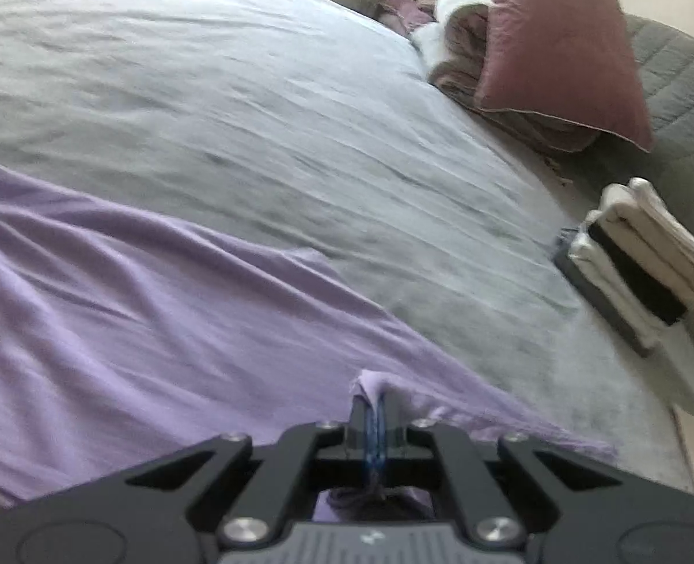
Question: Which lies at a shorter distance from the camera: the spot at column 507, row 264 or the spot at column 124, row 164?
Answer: the spot at column 124, row 164

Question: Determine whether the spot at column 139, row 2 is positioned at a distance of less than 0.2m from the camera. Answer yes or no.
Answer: no

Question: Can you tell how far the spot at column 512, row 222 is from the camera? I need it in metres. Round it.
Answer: around 0.52m

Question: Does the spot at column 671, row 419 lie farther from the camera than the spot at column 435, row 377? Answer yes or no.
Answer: yes

